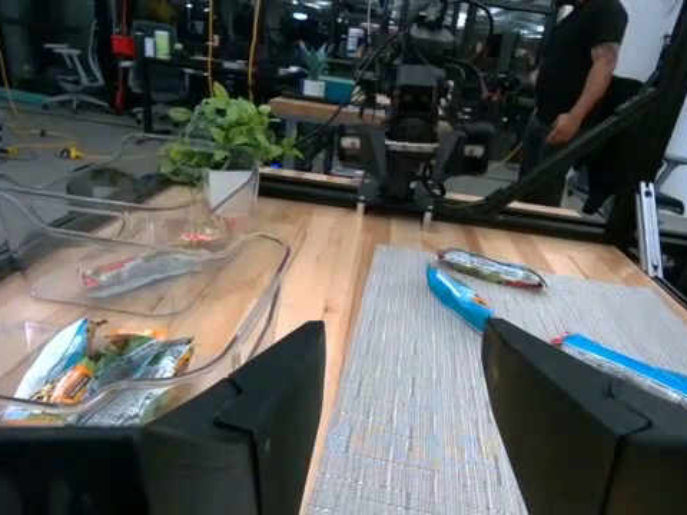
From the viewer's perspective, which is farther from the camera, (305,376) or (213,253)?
(213,253)

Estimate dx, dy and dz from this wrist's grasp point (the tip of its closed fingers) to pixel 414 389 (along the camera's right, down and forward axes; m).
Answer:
(0.040, 0.084, 0.252)

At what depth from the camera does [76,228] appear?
21.86 inches

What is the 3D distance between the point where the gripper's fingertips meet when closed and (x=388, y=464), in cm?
21.5

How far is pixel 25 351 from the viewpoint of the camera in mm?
353

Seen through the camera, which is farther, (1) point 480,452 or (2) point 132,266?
(2) point 132,266

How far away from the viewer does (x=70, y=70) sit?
4383mm

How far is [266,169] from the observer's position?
2.734ft

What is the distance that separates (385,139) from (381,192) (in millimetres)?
190

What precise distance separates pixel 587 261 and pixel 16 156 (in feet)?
14.077

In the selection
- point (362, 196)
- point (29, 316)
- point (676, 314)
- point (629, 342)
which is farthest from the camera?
point (362, 196)

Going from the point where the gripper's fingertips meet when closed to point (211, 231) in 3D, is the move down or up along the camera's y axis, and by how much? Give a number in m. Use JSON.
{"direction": "up", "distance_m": 0.054}

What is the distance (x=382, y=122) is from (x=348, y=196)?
19.1cm

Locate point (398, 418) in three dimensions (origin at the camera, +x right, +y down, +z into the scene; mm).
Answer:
(40, 115, 329)

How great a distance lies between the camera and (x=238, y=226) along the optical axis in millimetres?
628

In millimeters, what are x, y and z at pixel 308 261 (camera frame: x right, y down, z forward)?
(-41, 4, 550)

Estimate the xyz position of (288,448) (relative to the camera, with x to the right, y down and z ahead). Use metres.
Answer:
(-0.009, 0.031, 0.074)

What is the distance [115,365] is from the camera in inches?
11.63

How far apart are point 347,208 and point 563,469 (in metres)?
0.692

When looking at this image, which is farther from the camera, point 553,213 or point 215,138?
point 553,213

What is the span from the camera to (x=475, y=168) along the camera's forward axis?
553mm

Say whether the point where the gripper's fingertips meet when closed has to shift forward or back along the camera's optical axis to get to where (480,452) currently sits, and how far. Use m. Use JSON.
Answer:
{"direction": "forward", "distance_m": 0.199}

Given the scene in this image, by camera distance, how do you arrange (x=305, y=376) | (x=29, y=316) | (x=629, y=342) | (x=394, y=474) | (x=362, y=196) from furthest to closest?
(x=362, y=196), (x=629, y=342), (x=29, y=316), (x=394, y=474), (x=305, y=376)

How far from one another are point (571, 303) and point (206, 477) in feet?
1.836

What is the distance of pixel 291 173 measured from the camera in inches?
32.71

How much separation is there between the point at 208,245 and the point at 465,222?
16.23 inches

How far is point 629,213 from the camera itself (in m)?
0.707
